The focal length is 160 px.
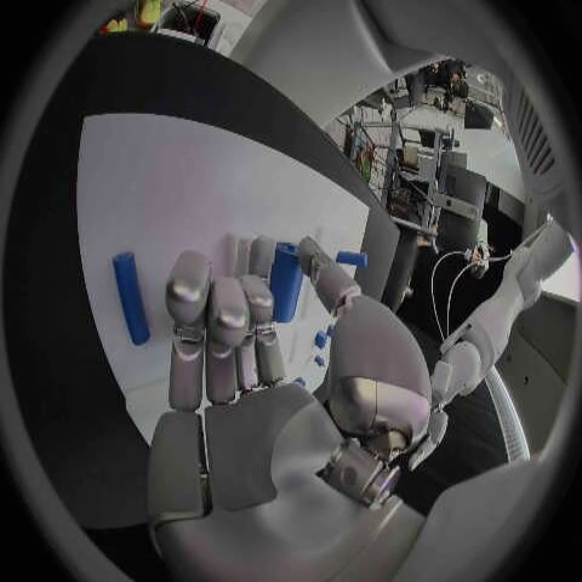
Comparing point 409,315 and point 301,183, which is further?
point 409,315

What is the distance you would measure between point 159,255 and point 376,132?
249.4 cm

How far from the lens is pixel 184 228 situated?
0.100m

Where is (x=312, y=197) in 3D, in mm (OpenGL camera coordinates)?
(29, 85, -173)

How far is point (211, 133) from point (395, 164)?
1.392m

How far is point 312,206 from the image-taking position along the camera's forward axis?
177 millimetres

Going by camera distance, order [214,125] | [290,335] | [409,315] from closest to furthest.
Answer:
[214,125] < [290,335] < [409,315]

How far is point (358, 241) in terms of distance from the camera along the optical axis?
11.29 inches

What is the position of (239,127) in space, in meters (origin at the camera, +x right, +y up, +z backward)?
(-0.038, 0.103, -0.102)

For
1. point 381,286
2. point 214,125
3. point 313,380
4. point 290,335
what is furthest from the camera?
point 381,286

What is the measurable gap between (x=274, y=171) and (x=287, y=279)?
8.0 cm

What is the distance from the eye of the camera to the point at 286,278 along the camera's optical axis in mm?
143

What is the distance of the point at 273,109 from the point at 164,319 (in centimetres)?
17.2

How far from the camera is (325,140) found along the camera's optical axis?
0.533 ft

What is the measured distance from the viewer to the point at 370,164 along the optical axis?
1320 mm

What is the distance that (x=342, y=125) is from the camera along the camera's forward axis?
1136 millimetres

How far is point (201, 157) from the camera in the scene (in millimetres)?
91

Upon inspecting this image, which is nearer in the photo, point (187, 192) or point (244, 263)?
point (187, 192)

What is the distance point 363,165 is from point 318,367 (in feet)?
5.032

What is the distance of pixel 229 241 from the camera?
0.127m

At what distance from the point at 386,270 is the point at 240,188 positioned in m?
0.605

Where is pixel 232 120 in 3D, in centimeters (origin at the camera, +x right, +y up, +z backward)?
(-4.3, 10.5, -9.6)

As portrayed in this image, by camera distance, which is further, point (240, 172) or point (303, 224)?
point (303, 224)
